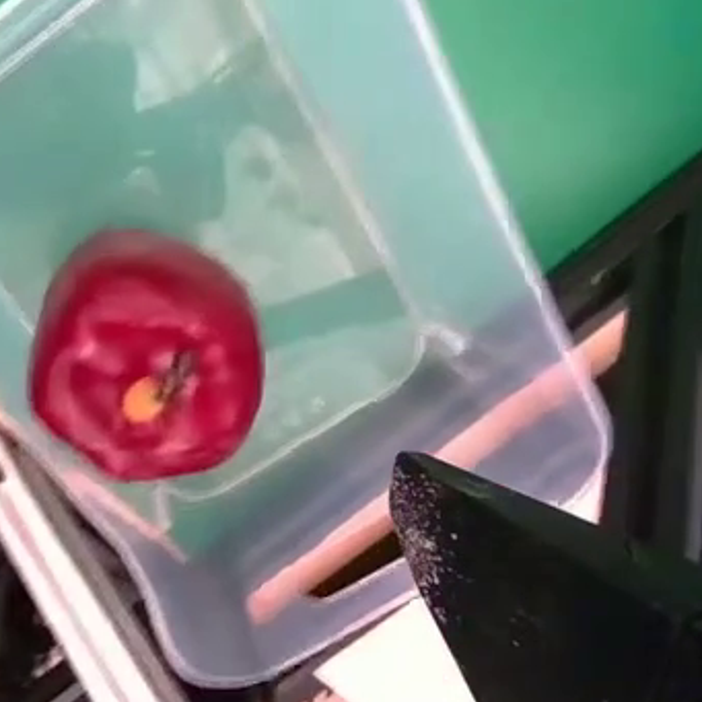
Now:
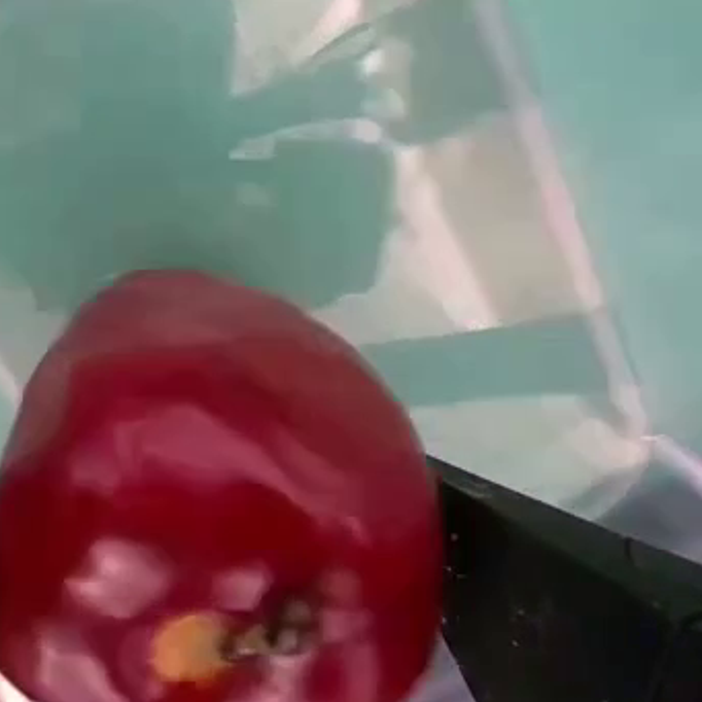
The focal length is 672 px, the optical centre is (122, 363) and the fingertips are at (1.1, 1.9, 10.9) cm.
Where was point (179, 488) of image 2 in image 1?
[127, 314]
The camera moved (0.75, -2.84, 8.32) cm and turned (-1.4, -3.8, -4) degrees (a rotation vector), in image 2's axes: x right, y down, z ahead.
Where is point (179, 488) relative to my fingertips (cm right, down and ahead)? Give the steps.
In image 1: (127, 314)
Lens distortion: small
Corrected for the turn = (127, 314) rotated by (1.4, 3.8, 4) degrees = (176, 299)
Shift in y = 299 − 488 = -189 px
Pixels from centre = 299 − 363 = -64 px
Depth = (focal length × move down − pixels from centre × move ahead) ÷ shift = (672 × (-2.84) − (-64) × 8.32) ÷ (-189) = (-1908.48 − (-532.48)) ÷ (-189) = -1376 ÷ (-189) = 7.3 cm
Right of the camera = (x − centre x) × depth ÷ focal length = (179 − 122) × 7.3 ÷ 672 = 0.6 cm
Down from the camera = (y − centre y) × depth ÷ focal length = (488 − 363) × 7.3 ÷ 672 = 1.4 cm
Offset = (right, down, depth) − fingertips = (0.6, 1.4, 7.3) − (1.1, 1.9, 10.9) = (-0.5, -0.5, -3.6) cm
Is that point where the fingertips would close? maybe
